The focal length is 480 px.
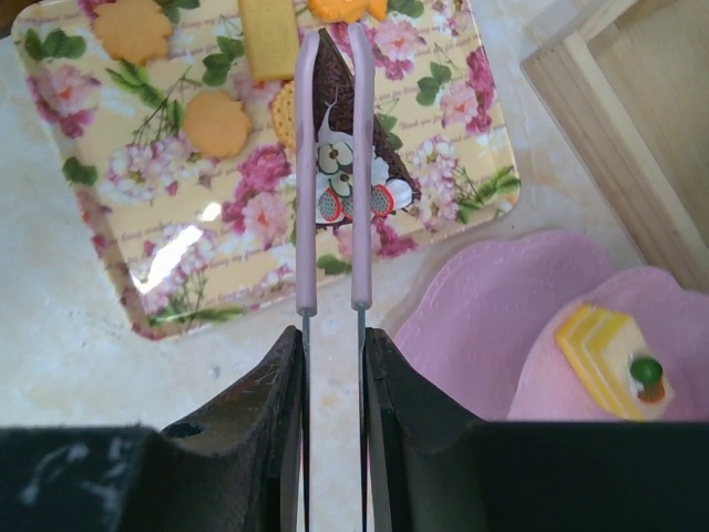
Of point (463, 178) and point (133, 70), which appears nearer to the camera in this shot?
point (133, 70)

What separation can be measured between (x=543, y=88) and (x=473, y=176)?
0.294ft

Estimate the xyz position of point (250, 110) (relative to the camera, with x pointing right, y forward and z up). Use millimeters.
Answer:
(-69, 321, 104)

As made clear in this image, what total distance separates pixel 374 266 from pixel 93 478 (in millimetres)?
324

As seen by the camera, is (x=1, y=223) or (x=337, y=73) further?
(x=1, y=223)

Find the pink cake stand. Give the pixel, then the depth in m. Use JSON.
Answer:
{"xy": [503, 305], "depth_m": 0.381}

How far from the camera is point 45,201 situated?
29.5cm

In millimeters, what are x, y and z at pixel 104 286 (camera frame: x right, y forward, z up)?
(-162, 307, -13)

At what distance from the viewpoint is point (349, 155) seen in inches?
5.96

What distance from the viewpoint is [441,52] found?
0.356 meters

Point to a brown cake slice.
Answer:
[389,155]

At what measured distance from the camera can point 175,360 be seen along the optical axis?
0.320 metres

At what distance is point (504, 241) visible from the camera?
363mm

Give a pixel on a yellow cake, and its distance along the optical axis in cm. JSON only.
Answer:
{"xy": [608, 349], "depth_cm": 24.1}

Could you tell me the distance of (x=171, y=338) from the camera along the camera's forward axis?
0.303m

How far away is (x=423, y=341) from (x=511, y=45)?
9.50 inches

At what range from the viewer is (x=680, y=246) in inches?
14.76

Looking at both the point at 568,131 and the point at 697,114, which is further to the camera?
the point at 697,114

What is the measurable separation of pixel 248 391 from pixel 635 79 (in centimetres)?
44.5

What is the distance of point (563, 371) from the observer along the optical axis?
26.7 cm

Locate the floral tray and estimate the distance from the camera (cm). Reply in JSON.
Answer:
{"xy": [215, 249], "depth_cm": 32.1}
